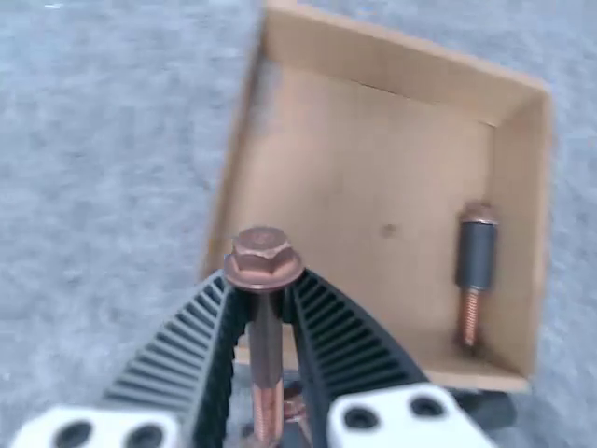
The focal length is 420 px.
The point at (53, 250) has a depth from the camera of 180 mm.
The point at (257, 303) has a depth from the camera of 109 mm.
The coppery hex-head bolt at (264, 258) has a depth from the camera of 105 mm.
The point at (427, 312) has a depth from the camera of 211 mm.
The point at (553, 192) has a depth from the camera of 237 mm.
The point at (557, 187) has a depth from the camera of 238 mm.
